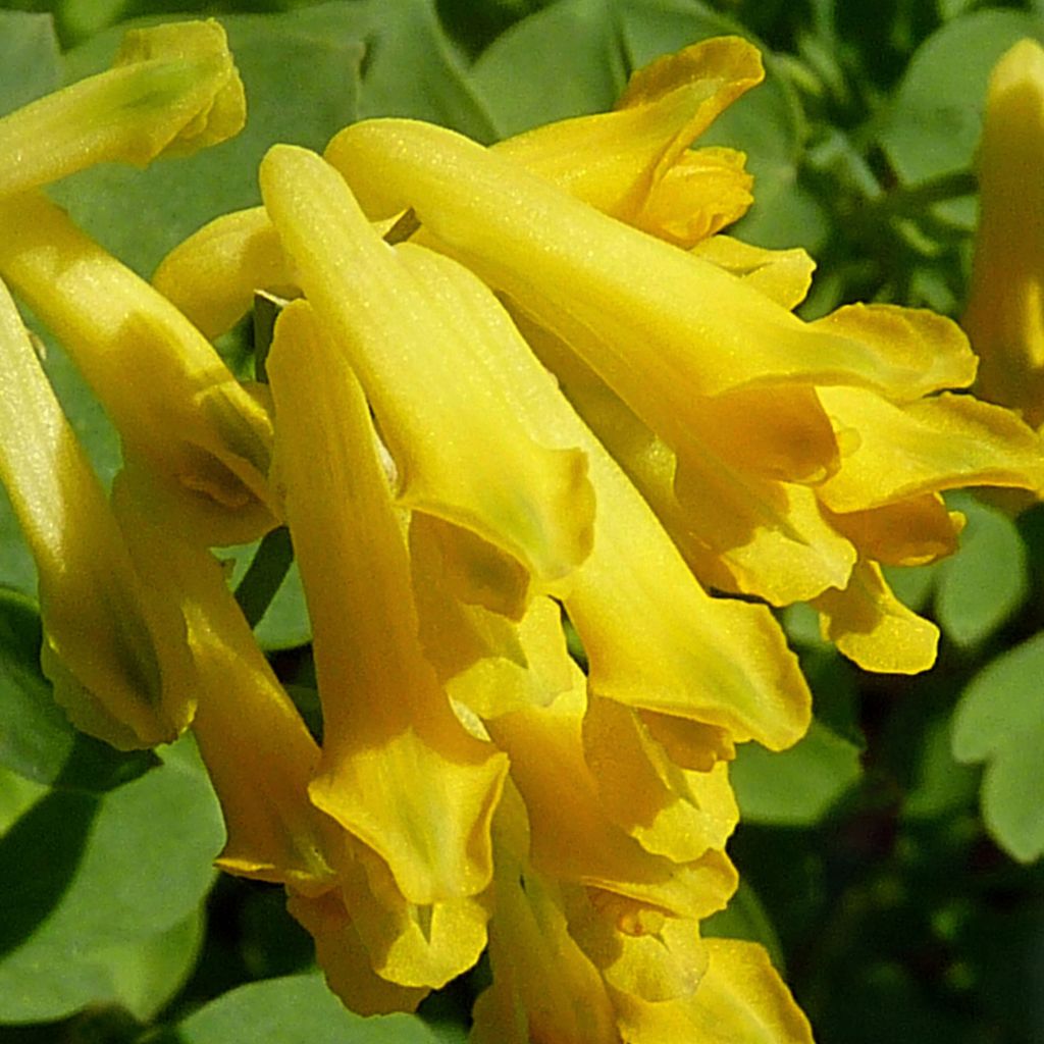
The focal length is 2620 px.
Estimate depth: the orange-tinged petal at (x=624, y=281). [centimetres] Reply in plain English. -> Looks like 6.1 cm.
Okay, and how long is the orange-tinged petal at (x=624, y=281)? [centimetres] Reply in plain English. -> 1.6 cm, roughly.
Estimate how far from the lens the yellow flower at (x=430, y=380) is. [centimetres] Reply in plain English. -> The depth is 5.8 cm.
